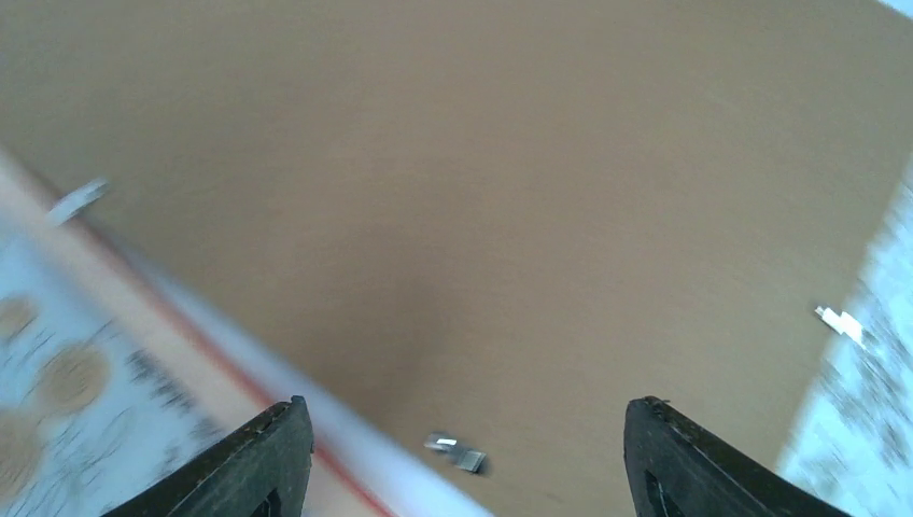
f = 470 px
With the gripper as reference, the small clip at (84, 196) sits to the left.
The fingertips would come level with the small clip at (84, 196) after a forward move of 0.120 m.
